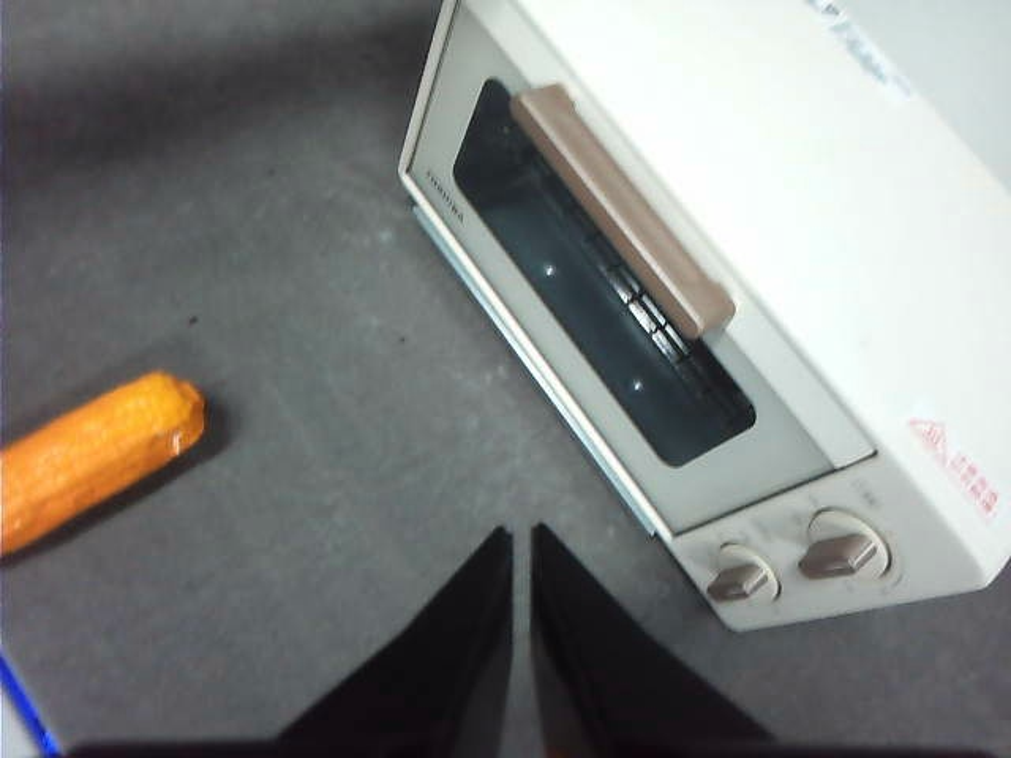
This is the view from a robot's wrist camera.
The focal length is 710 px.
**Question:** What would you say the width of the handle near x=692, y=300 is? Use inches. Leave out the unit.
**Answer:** 0.9

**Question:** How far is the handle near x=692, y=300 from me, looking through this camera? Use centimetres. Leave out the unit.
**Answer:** 29.4

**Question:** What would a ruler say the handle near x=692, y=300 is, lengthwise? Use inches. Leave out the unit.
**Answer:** 5.1

